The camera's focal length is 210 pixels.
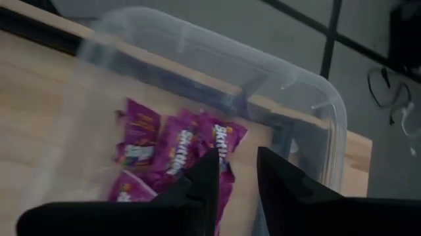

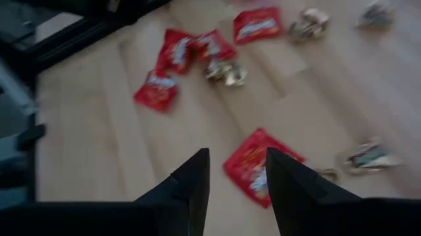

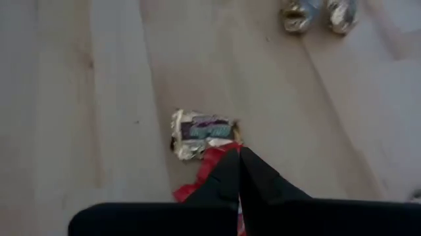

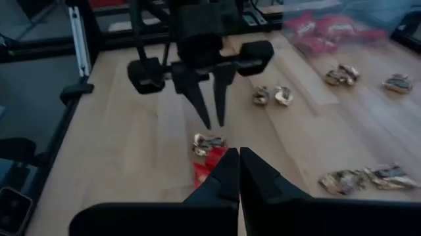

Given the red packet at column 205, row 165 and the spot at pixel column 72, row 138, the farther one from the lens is the spot at pixel column 72, row 138.
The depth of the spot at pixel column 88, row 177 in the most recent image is 28.9 centimetres.
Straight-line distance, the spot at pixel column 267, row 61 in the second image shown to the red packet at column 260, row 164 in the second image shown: 16.5 centimetres.
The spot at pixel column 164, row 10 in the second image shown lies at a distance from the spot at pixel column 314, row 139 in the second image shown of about 39.6 centimetres.
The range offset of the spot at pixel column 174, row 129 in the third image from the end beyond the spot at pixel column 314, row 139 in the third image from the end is 5.7 centimetres.
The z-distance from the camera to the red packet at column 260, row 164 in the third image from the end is 26.9 centimetres.
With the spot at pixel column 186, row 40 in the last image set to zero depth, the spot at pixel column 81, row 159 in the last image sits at 7.8 centimetres.
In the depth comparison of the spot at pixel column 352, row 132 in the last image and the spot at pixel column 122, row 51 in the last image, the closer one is the spot at pixel column 352, row 132 in the last image.
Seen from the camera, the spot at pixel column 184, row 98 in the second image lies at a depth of 34.6 centimetres.
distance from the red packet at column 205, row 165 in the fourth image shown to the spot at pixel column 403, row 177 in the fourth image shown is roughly 24.3 centimetres
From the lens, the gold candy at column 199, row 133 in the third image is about 15.1 centimetres away.
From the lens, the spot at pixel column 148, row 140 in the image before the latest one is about 15.9 centimetres away.
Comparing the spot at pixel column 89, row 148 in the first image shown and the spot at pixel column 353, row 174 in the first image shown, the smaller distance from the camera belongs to the spot at pixel column 89, row 148 in the first image shown.
